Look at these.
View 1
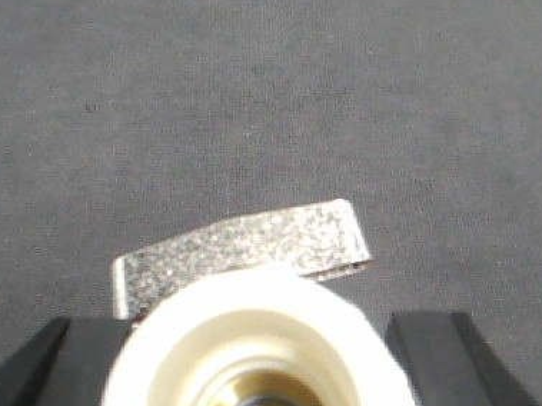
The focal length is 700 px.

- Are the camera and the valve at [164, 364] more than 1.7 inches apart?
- Yes.
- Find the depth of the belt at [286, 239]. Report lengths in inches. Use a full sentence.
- The distance between the lens and the belt at [286, 239] is 6.3 inches.
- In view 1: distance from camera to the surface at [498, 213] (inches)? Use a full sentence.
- Measured from the camera, the surface at [498, 213] is 18.4 inches away.
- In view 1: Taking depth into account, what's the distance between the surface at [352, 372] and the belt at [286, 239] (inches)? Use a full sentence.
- Measured in 3D, the distance from the surface at [352, 372] to the belt at [286, 239] is 2.6 inches.
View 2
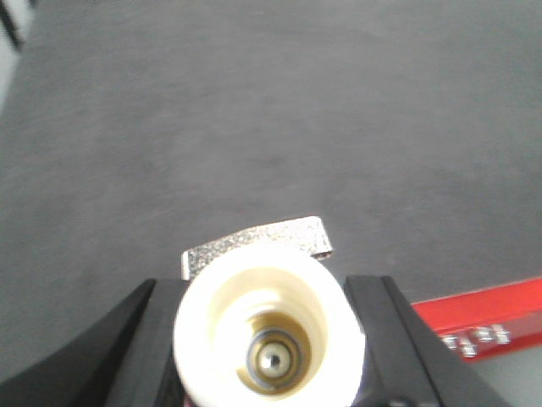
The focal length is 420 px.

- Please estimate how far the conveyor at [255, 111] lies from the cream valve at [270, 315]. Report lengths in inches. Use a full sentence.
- The cream valve at [270, 315] lies at a distance from the conveyor at [255, 111] of about 18.9 inches.
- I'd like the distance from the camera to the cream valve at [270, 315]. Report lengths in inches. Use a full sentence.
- Seen from the camera, the cream valve at [270, 315] lies at a depth of 4.4 inches.
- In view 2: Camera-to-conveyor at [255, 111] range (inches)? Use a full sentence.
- Seen from the camera, the conveyor at [255, 111] lies at a depth of 22.5 inches.
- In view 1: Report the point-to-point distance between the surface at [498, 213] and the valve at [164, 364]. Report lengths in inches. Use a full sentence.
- From the surface at [498, 213] to the valve at [164, 364] it is 15.9 inches.
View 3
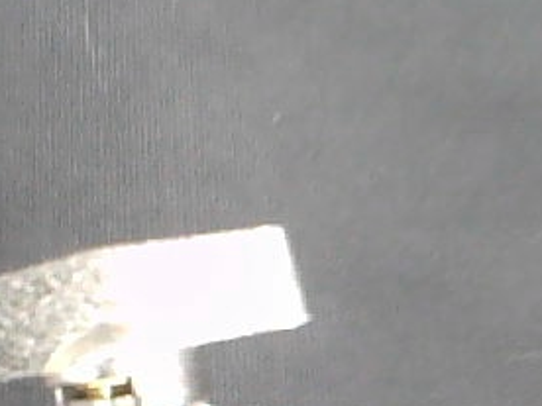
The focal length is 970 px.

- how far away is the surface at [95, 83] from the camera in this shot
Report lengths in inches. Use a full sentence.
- In camera coordinates, the surface at [95, 83] has a depth of 14.2 inches.
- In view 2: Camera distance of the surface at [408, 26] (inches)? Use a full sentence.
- In camera coordinates, the surface at [408, 26] has a depth of 26.8 inches.
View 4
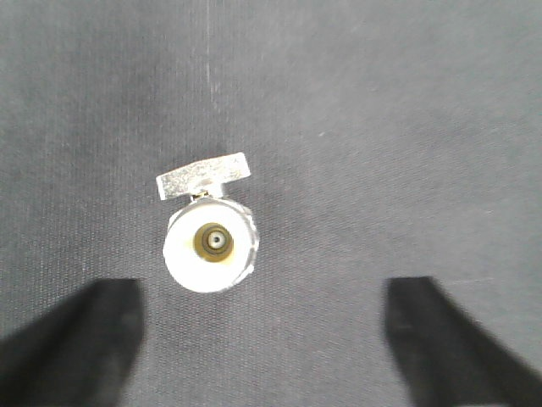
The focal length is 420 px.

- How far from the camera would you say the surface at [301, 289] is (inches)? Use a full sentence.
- The surface at [301, 289] is at a depth of 10.0 inches.
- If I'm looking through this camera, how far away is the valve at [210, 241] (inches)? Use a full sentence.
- Along the camera's viewing axis, the valve at [210, 241] is 7.2 inches out.
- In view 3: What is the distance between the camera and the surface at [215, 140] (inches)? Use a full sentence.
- The surface at [215, 140] is at a depth of 14.1 inches.
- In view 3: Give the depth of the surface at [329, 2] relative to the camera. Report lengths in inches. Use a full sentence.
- Looking through the camera, the surface at [329, 2] is about 15.0 inches away.
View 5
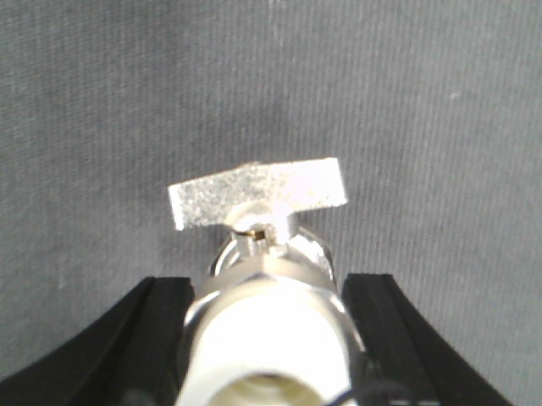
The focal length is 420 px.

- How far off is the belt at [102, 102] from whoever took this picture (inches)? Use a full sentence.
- Measured from the camera, the belt at [102, 102] is 6.1 inches away.
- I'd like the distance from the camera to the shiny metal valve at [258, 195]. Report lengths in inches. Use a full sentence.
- The camera sees the shiny metal valve at [258, 195] at a depth of 4.7 inches.
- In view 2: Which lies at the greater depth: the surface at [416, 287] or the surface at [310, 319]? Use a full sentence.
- Looking at the surface at [416, 287] and the surface at [310, 319], the one further back is the surface at [416, 287].
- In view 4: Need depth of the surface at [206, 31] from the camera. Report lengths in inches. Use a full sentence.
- The surface at [206, 31] is at a depth of 10.3 inches.
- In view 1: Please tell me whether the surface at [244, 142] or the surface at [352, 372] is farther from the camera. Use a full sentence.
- Looking at the surface at [244, 142] and the surface at [352, 372], the one further back is the surface at [244, 142].
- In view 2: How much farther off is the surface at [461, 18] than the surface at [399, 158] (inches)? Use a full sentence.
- From the camera, the surface at [461, 18] is more distant than the surface at [399, 158] by 7.6 inches.
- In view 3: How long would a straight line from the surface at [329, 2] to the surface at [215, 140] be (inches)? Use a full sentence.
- The straight-line distance between the surface at [329, 2] and the surface at [215, 140] is 2.8 inches.
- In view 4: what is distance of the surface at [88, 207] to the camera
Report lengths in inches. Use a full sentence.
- The distance between the camera and the surface at [88, 207] comes out to 10.0 inches.
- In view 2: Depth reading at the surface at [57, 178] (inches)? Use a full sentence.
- The distance between the camera and the surface at [57, 178] comes out to 20.0 inches.
